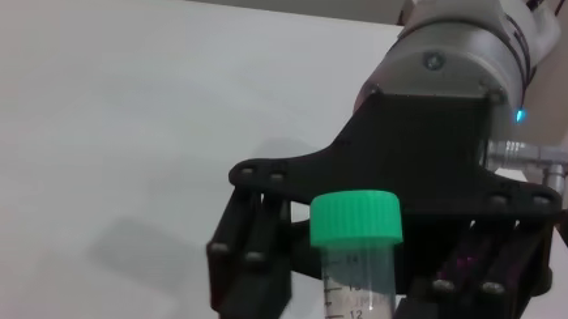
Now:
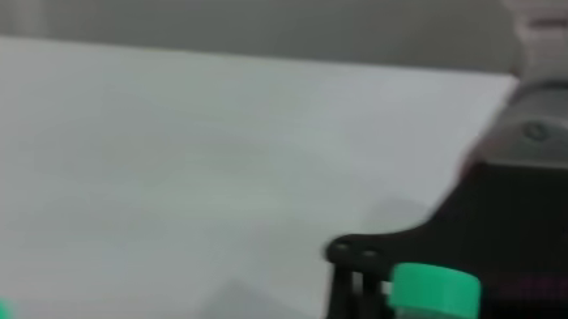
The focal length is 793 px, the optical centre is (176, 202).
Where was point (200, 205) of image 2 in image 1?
[58, 146]
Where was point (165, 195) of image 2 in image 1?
[21, 134]
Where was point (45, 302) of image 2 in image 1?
out of view
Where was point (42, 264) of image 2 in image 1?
out of view
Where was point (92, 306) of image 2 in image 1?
out of view
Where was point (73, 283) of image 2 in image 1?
out of view
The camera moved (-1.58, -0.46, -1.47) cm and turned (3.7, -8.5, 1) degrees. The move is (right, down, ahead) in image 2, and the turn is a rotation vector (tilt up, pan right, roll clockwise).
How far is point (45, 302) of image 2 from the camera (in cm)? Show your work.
Match in image 1: out of view, so can't triangulate
Depth by eye ≈ 47.1 cm
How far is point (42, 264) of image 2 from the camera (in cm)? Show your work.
Match in image 1: out of view, so can't triangulate
Depth by eye ≈ 49.8 cm
